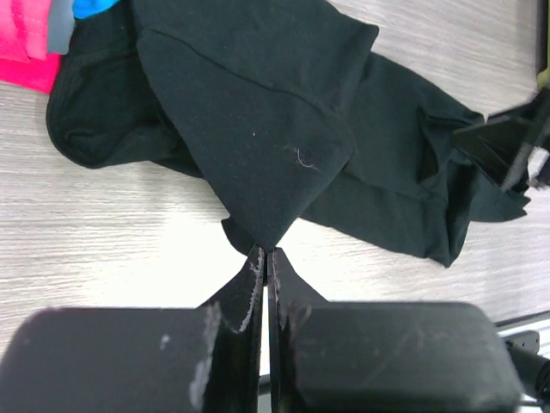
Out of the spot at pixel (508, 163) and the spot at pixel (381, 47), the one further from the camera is the spot at pixel (381, 47).
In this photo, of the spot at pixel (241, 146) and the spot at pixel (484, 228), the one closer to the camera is the spot at pixel (241, 146).
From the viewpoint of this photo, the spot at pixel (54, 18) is 20 centimetres away.
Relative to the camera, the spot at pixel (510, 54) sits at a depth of 52 centimetres.
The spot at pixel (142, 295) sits 30 centimetres from the camera.
